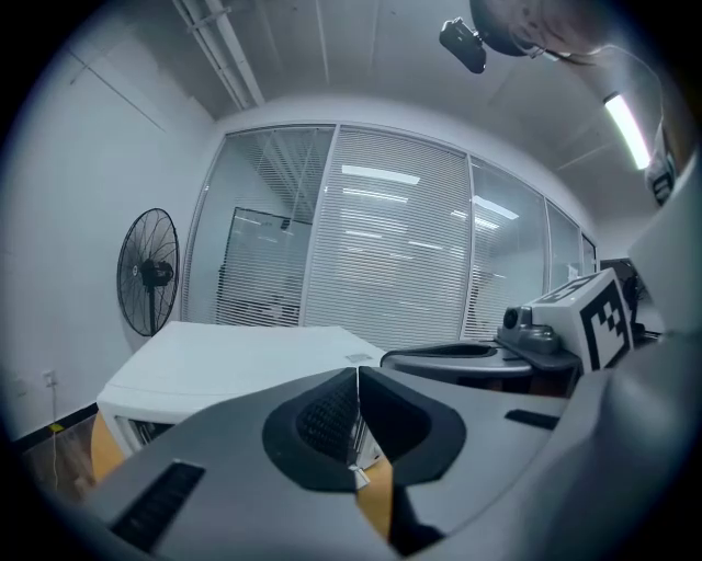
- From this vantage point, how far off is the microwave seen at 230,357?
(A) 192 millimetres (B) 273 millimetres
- A
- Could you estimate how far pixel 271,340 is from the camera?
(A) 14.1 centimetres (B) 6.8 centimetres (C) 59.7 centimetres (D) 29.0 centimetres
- D
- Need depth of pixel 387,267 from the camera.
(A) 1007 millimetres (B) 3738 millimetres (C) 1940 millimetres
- A
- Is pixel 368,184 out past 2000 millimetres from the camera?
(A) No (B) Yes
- A
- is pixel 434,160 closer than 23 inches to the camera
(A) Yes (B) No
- B
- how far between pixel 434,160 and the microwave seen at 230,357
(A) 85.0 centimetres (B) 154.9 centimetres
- B
